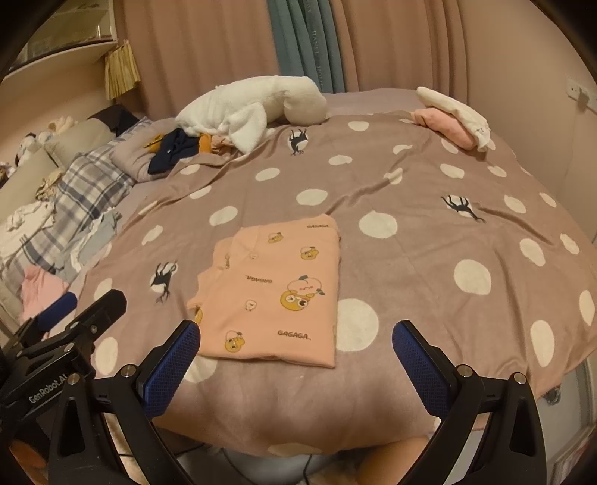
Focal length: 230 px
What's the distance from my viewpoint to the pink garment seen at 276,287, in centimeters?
about 26.8 cm
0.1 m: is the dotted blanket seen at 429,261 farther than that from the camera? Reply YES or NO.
YES
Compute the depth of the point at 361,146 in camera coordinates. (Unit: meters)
about 0.592 m
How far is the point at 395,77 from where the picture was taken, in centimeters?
about 101.1 cm
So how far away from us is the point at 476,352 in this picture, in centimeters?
about 19.0 cm
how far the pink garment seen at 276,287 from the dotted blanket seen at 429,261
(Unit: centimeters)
about 22.0 cm
